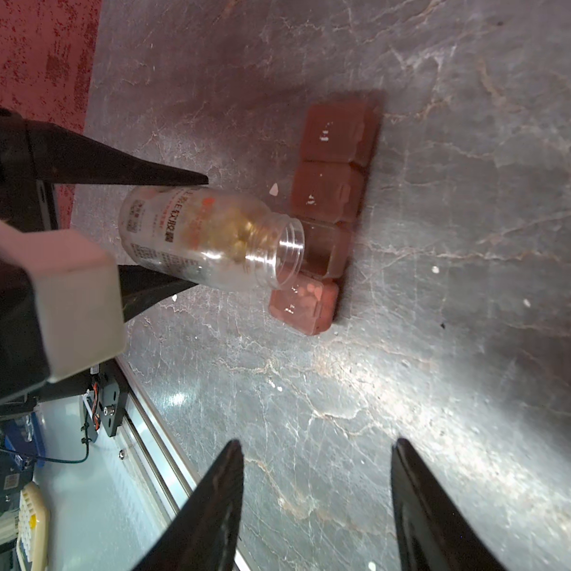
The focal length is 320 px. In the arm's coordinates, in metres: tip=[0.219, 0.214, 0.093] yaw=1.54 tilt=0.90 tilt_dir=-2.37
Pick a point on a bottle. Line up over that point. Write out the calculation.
Bottle: at (204, 234)
Going straight down, the gripper lands at: (421, 403)
Error right in the picture: about -0.071 m
Error up in the picture: about 0.076 m
Picture right, in the arm's axes = (cos(yaw), sin(yaw)) = (cos(1.54), sin(1.54)) = (0.031, 1.000)
Picture up, in the arm's axes = (-sin(yaw), cos(yaw)) = (-1.000, 0.031)
Move = error right * picture right + error up * picture up = -0.071 * (0.031, 1.000) + 0.076 * (-1.000, 0.031) = (-0.078, -0.069) m
New position = tip + move = (0.219, 0.214) + (-0.078, -0.069) = (0.141, 0.145) m
Distance to move = sqrt((-0.078)^2 + (-0.069)^2) = 0.104 m
Lined up to begin with (within 0.02 m)? 0.104 >= 0.02, so no
